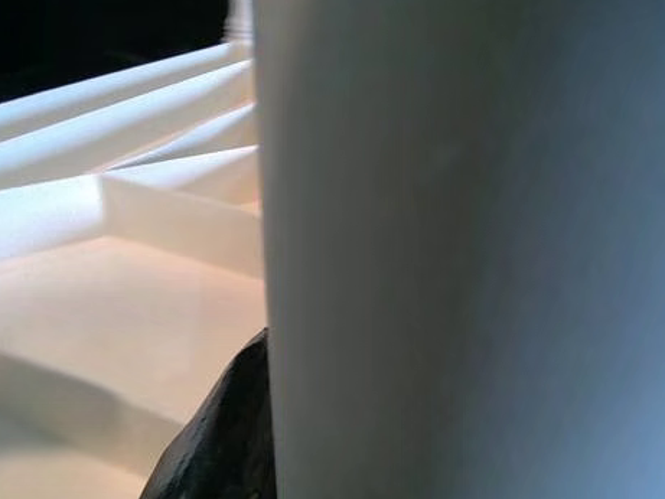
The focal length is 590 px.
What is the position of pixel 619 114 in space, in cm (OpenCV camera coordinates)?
(2.0, -1.0, 4.0)

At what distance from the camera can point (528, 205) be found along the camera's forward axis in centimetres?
4.3

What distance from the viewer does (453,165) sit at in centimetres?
4.3

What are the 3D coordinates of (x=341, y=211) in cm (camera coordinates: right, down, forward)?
(0.1, -0.3, 5.1)

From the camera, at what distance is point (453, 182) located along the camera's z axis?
44 millimetres

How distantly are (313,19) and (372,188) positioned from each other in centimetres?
1.4

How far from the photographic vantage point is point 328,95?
49 millimetres

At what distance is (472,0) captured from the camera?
0.040m

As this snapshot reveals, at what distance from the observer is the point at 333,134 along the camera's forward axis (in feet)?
0.161

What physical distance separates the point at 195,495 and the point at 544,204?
45 millimetres

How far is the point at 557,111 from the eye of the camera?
4.0 cm

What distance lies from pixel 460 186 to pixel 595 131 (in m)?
0.010

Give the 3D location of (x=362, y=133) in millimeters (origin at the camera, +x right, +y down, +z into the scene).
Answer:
(2, -9, 47)

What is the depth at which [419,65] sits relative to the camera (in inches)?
1.67

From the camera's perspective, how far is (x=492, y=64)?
0.040 m
